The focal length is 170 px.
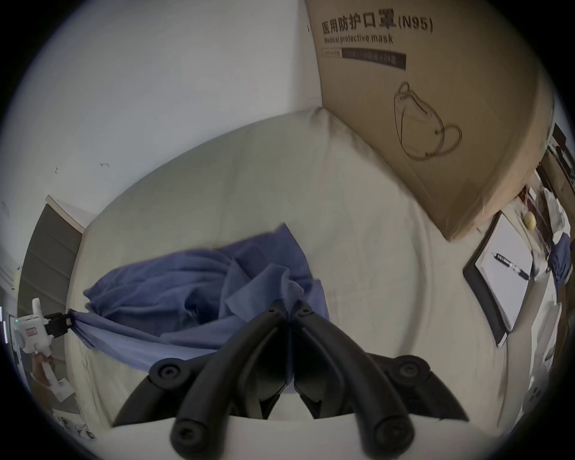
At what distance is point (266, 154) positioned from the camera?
14.41 inches

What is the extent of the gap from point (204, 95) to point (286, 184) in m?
0.448

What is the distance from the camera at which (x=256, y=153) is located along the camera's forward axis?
0.378 metres

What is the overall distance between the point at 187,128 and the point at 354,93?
53.3cm

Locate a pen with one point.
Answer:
(511, 266)

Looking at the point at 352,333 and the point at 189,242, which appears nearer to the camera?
the point at 352,333

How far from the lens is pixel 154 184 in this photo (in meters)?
0.436

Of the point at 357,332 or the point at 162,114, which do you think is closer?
the point at 357,332

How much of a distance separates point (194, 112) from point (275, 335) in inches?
25.31

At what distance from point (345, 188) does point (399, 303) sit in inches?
7.65

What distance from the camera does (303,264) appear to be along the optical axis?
20.8 cm

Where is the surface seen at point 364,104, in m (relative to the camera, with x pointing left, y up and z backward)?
(-0.171, 0.278, -0.285)

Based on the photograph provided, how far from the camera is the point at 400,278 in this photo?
6.96 inches

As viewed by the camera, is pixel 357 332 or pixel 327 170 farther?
pixel 327 170

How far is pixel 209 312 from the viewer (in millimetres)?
191

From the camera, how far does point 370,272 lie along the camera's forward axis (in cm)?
19.1

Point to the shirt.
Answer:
[173,295]

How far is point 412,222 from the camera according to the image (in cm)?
21.3

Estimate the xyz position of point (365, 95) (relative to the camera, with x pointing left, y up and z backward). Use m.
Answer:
(-0.167, 0.287, -0.263)
